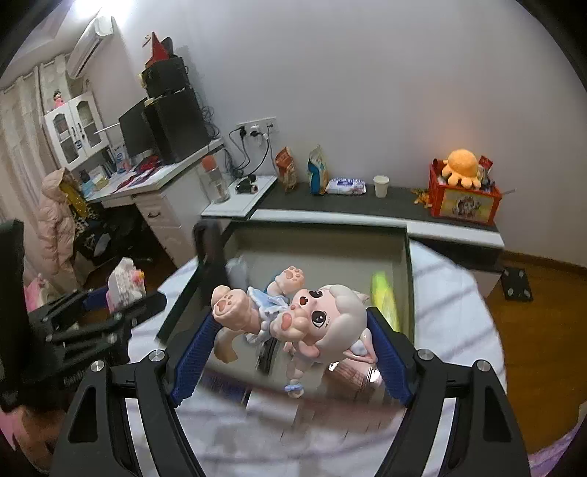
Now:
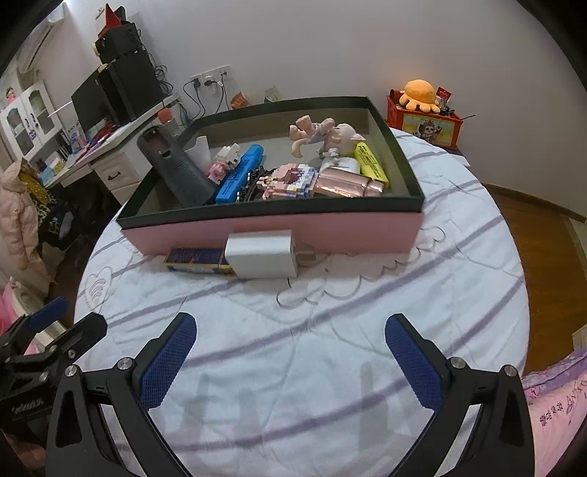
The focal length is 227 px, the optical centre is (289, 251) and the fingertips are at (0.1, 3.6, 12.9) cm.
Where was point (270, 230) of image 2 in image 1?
[282, 397]
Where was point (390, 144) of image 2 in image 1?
[409, 298]
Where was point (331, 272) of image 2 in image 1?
[326, 425]
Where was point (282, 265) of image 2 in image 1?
[288, 421]
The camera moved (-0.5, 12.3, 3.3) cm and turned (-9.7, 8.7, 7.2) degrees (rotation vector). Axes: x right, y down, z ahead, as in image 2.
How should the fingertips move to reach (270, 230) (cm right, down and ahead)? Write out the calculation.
In image 1: (282, 397)
Lens distortion: too large to triangulate
Estimated depth: about 16.8 cm
Right of the camera = (x - centre x) * depth / focal length = (270 - 289) * 16.8 / 227 = -1.4 cm
Down from the camera = (y - centre y) * depth / focal length = (230 - 251) * 16.8 / 227 = -1.6 cm
Offset = (right, down, depth) - fingertips = (-1.4, -1.6, 16.8) - (0.1, 3.6, 12.9) = (-1.5, -5.2, 3.9) cm
Between the fingers? no
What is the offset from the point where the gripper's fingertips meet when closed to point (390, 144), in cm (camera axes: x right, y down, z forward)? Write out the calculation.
In image 1: (409, 298)
Lens distortion: too large to triangulate
Estimated depth: about 19.2 cm
Right of the camera: about 10.2 cm
Down from the camera: about -10.7 cm
Offset = (right, down, depth) - fingertips = (10.2, -10.7, 19.2) - (0.1, 3.6, 12.9) = (10.1, -14.3, 6.3) cm
Between the fingers? no
